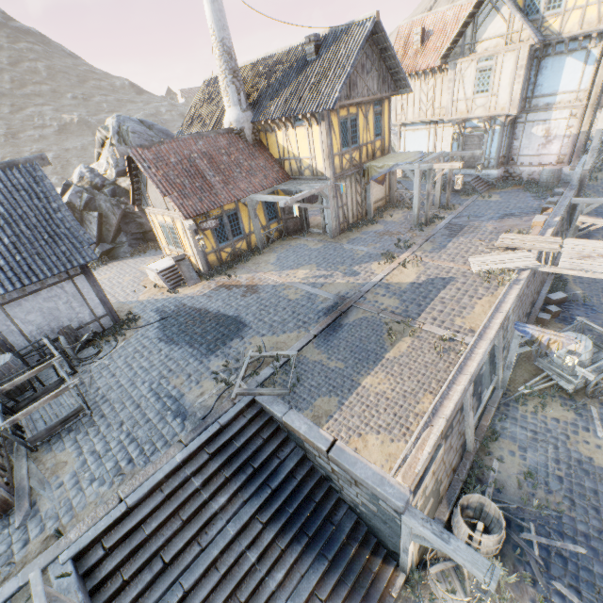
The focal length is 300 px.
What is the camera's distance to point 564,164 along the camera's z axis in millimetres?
17250

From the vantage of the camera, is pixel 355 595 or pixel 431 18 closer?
pixel 355 595

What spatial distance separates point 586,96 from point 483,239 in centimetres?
1045

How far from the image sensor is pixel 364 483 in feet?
19.2

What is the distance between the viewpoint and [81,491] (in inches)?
253

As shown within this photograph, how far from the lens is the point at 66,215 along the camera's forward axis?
32.9 ft

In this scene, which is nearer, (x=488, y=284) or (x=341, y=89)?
(x=488, y=284)

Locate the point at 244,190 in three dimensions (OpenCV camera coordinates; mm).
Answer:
(-2762, -5364, 14609)

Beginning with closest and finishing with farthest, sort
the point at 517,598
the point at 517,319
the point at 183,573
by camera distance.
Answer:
the point at 183,573 < the point at 517,598 < the point at 517,319

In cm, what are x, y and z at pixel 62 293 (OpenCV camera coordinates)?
(-821, -28, 1036)

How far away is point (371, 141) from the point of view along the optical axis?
638 inches

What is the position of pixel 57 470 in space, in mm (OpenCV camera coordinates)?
(-5598, 3887, 6930)

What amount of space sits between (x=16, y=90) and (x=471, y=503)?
104259mm

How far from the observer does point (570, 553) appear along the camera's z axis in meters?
6.84

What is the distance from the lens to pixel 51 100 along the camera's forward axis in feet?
227

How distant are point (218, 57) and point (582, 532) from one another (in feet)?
70.0

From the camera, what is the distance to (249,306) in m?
11.7

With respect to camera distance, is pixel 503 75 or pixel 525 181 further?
pixel 525 181

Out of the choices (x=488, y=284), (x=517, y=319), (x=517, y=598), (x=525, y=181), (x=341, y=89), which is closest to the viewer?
(x=517, y=598)

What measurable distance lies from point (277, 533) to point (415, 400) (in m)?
4.24

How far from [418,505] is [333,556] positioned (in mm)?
2188

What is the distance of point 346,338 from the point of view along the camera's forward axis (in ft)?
30.4

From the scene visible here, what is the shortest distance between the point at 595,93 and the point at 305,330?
63.2 feet
